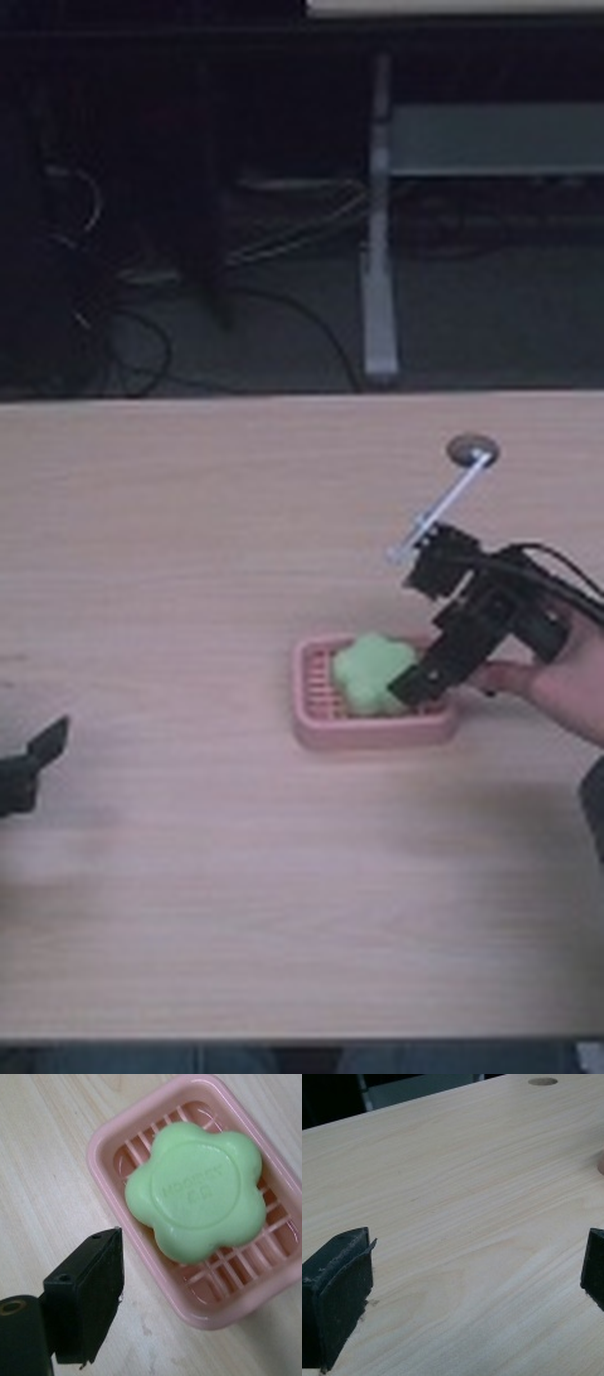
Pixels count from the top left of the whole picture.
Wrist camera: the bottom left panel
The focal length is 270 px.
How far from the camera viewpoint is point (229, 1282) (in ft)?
0.478

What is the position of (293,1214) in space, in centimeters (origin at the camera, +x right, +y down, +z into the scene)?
(7.4, -0.6, 13.3)

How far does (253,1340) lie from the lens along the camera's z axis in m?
0.151

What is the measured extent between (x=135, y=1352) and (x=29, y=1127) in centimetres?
16.6

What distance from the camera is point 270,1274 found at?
129 millimetres

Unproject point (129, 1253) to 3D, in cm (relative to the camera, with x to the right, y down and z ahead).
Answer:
(-1.3, 1.8, 17.5)

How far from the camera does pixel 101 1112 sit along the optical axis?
0.622 ft

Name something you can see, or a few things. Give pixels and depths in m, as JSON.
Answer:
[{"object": "pink slatted soap dish", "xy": [293, 1244], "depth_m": 0.136}, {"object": "green flower-shaped soap", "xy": [198, 1191], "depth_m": 0.116}]

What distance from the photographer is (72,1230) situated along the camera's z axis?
0.607 ft

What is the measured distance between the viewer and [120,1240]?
95 millimetres

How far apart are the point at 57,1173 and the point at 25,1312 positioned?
142 millimetres

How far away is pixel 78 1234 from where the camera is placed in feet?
0.602

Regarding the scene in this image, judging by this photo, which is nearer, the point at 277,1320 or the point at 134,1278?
the point at 277,1320

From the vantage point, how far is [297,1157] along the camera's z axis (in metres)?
0.155

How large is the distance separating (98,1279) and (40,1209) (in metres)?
0.130

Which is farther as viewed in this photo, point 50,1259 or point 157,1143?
point 50,1259

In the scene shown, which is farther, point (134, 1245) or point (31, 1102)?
point (31, 1102)

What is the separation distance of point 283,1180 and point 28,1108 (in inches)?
7.01
